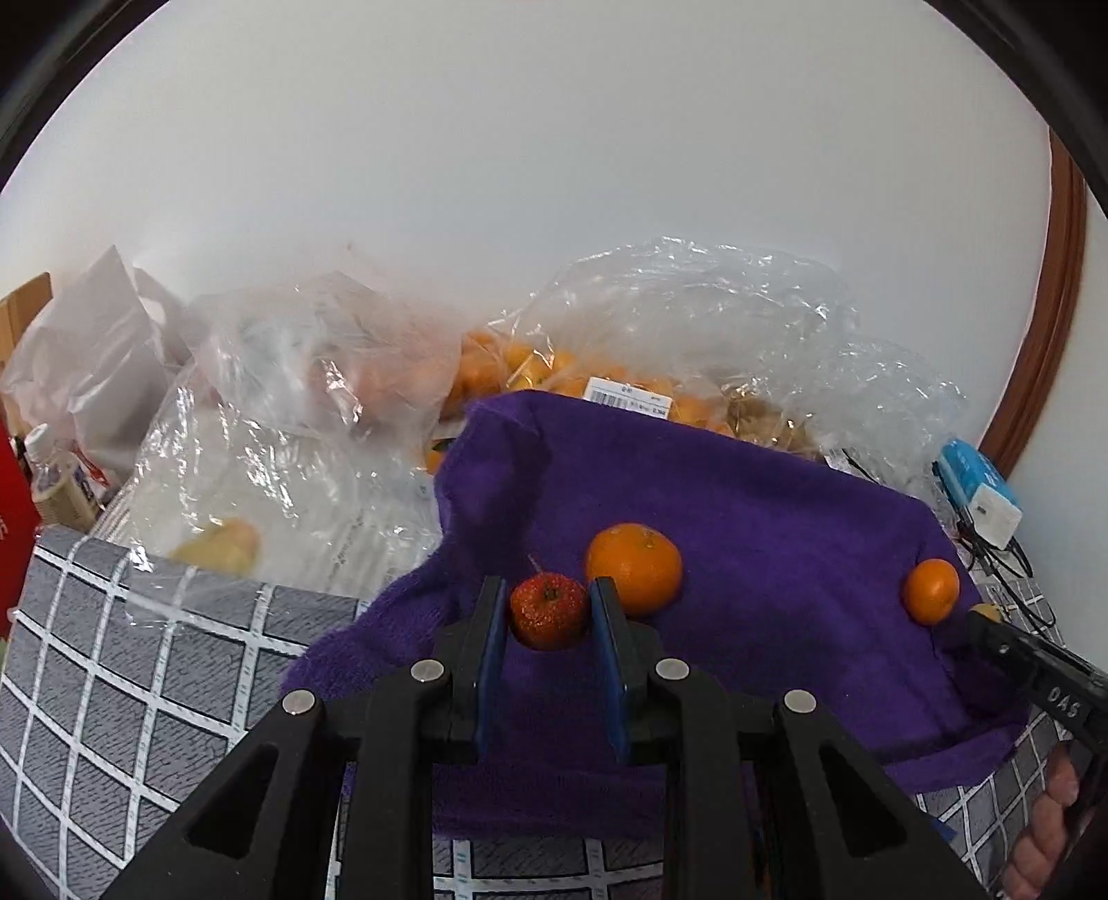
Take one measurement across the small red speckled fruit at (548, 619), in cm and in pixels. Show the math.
Actual size: about 2.1 cm
Edges: (548, 572), (548, 651)
Size in the image = 651 - 572 = 79 px
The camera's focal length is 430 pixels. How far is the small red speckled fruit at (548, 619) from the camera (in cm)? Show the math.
Depth = focal length * actual size / size in the image = 430 * 2.1 / 79 = 11.4 cm
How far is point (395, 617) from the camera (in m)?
0.12
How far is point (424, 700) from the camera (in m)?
0.07
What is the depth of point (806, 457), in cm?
26.5
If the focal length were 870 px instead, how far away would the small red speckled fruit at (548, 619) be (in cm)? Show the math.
Depth = focal length * actual size / size in the image = 870 * 2.1 / 79 = 23.1 cm
